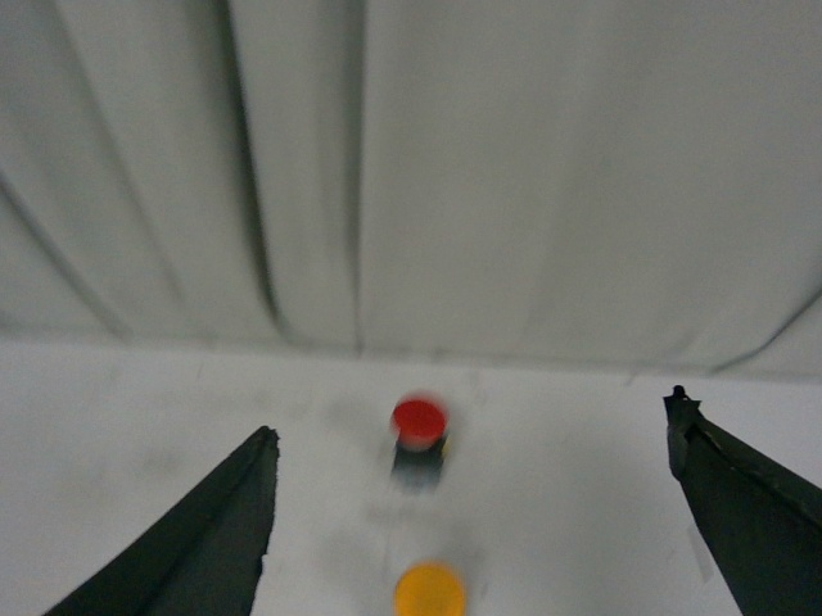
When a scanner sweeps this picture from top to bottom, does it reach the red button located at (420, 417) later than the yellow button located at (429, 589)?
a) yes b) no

b) no

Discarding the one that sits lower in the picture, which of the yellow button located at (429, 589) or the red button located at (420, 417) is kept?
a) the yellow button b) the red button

b) the red button

